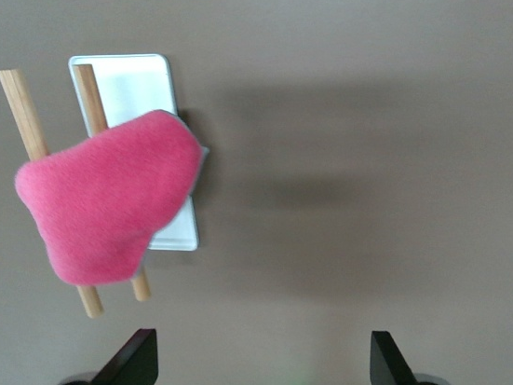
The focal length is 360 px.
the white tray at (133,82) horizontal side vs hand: Left.
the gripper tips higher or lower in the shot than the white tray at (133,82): Lower.
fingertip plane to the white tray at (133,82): 23.2 centimeters.
